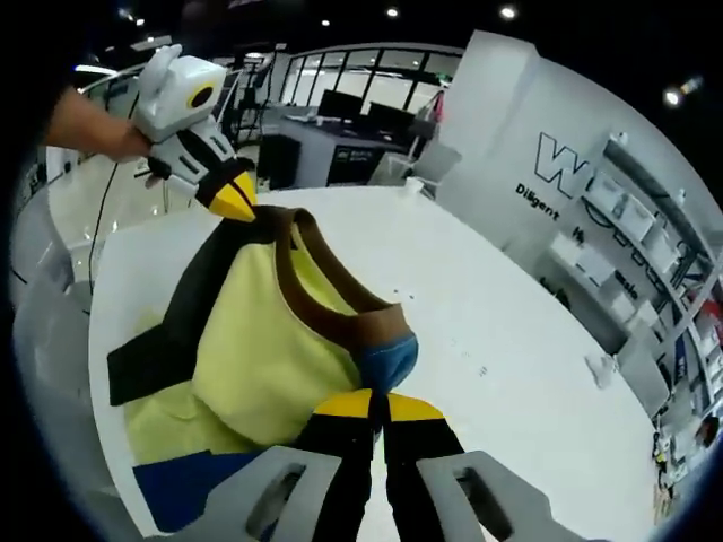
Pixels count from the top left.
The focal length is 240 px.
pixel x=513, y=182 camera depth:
1978 mm.
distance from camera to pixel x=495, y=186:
2123 mm.
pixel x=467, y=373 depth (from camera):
368 mm.
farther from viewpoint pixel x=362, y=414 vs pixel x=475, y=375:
Pixel x=475, y=375.
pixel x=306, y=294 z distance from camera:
152 mm.
